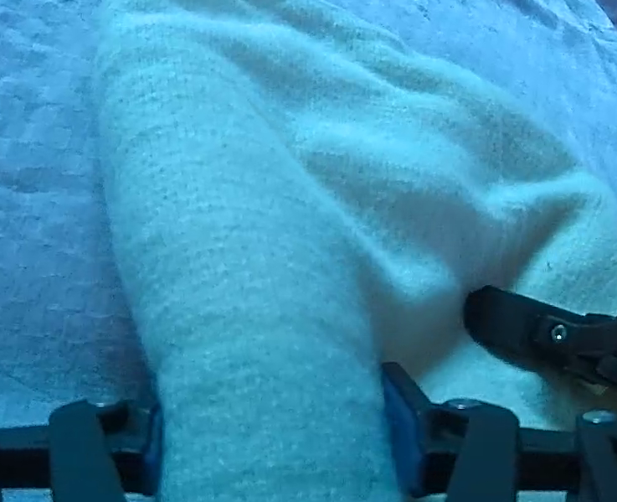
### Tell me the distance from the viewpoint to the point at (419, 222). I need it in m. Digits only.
0.178

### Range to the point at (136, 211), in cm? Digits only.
13.7

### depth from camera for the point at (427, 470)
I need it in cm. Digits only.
10.2

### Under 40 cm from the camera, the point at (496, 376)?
yes

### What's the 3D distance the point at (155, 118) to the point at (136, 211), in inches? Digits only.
1.1

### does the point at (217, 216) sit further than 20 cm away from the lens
no

